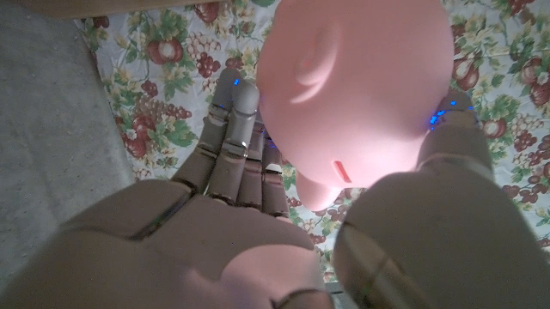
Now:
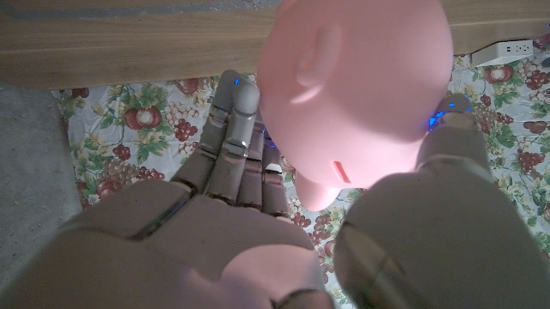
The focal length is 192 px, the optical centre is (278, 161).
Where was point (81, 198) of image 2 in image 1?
[120, 132]
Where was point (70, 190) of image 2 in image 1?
[111, 125]
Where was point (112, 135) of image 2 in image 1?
[138, 70]
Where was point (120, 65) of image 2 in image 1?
out of view
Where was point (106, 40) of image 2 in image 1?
out of view
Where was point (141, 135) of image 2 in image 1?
[165, 70]
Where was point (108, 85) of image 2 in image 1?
[126, 12]
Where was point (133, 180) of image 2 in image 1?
[163, 118]
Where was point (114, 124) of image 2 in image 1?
[139, 58]
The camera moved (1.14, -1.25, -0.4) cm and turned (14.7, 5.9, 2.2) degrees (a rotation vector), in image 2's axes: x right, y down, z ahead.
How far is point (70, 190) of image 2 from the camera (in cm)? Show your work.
In image 1: (111, 125)
Lens distortion: small
Corrected for the turn = (111, 125) rotated by (-14.7, -5.9, -2.2) degrees = (75, 181)
Shift in y = 181 - 190 = -9 px, too small to triangulate
Depth by eye ~ 52.0 cm
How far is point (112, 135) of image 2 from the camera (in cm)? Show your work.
In image 1: (138, 70)
Lens distortion: small, but non-square pixels can throw off triangulation
Depth by eye ~ 52.0 cm
